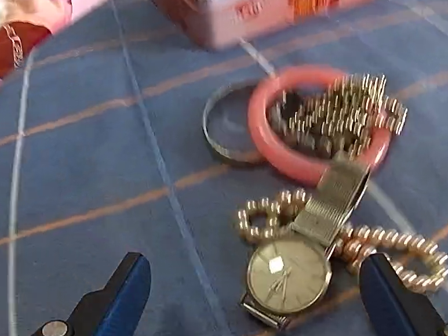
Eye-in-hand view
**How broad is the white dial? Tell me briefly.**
The white dial measures 0.031 meters across.

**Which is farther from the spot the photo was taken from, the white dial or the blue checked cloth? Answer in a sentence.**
In terms of distance to the camera, between the white dial and the blue checked cloth the larger belongs to the blue checked cloth.

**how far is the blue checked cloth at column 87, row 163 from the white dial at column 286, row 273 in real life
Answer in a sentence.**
In the real scene, the white dial at column 286, row 273 and the blue checked cloth at column 87, row 163 are separated by 0.133 meters, point to point.

